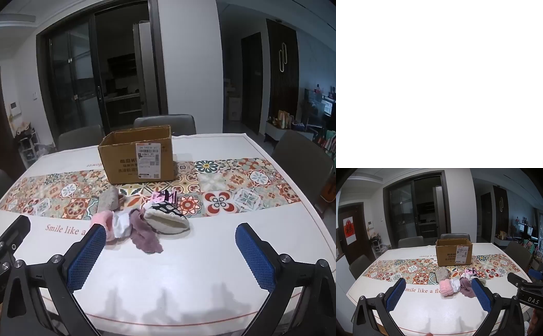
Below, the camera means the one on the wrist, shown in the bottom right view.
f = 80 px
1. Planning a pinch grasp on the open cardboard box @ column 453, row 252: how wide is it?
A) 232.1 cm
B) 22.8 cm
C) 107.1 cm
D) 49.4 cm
B
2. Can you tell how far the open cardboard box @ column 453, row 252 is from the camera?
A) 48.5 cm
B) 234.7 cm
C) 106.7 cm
A
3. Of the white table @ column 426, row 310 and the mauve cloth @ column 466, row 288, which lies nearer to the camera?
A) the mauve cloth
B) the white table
B
